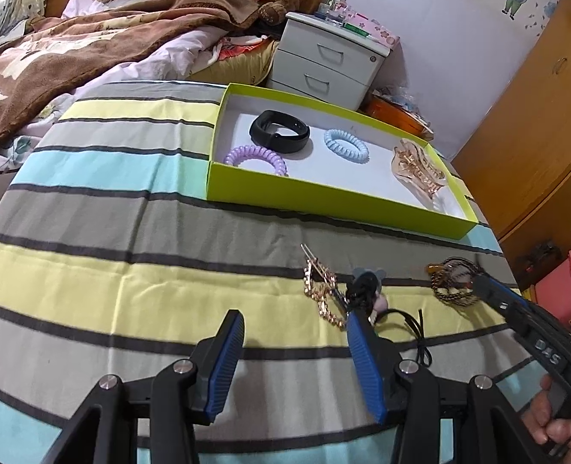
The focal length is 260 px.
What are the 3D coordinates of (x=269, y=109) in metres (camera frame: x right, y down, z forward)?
(-0.019, -0.140, 0.277)

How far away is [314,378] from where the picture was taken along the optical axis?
132 millimetres

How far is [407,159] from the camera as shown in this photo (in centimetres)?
27.6

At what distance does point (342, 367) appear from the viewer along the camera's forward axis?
14.0 cm

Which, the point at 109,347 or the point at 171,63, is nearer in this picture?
the point at 109,347

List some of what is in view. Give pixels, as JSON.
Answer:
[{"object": "black cord", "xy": [366, 291]}, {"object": "black band", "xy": [279, 130]}, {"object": "blue coil tie", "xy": [346, 145]}, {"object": "gold chain", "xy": [322, 291]}, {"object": "lilac coil tie", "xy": [256, 153]}]

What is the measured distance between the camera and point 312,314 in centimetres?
15.6

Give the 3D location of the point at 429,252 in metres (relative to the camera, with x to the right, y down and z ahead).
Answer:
(0.140, 0.019, 0.229)

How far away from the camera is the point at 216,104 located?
0.890ft

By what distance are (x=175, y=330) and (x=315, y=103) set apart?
0.888 ft

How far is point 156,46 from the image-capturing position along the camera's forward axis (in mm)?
488

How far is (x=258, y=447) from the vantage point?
0.100 metres

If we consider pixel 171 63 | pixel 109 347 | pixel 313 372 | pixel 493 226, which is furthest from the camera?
pixel 493 226

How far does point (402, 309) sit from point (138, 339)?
0.584ft

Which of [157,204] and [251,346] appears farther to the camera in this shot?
[157,204]

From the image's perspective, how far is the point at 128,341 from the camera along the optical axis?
11.3 cm

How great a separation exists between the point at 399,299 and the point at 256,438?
0.463ft

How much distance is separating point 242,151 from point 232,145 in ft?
0.062
